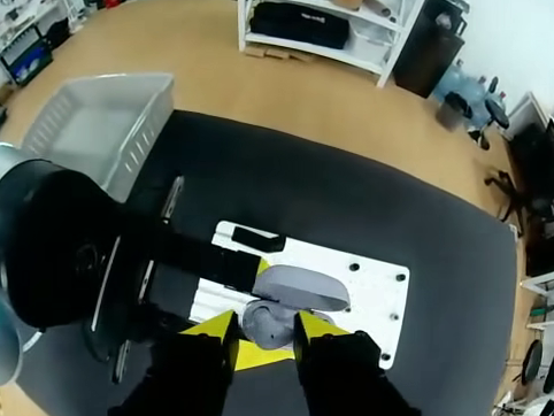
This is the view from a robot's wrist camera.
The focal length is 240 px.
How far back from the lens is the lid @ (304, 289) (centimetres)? It's 10.5 centimetres away.
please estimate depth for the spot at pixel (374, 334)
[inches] About 11.5 inches.
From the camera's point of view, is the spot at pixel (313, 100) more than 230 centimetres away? No
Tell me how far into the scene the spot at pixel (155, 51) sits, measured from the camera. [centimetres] Around 165.0 centimetres.
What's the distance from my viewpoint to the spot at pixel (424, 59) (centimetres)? 137.4 centimetres or so.
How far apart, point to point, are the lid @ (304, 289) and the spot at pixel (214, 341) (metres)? It's about 0.047 metres.
